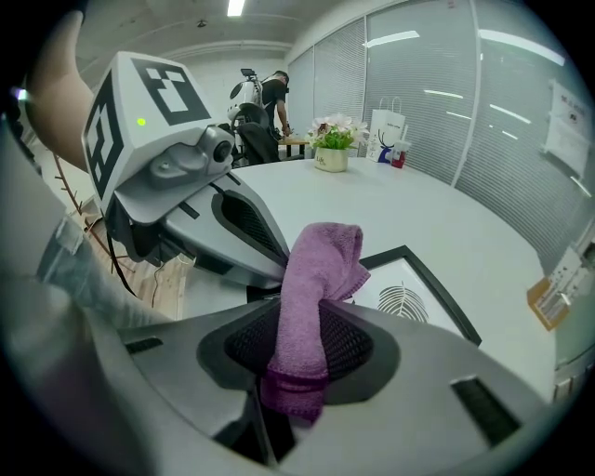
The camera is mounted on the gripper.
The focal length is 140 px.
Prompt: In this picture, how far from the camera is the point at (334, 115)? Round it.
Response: 14 inches.

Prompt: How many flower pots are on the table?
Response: Just one

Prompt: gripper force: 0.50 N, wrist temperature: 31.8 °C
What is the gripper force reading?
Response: The gripper force reads 0.50 N.

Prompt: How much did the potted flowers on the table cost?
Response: I can't tell the price of the flowers from a photo.

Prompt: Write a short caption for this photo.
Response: Gripper holding a cloth over a table

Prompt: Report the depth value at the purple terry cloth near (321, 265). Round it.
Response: 5 inches.

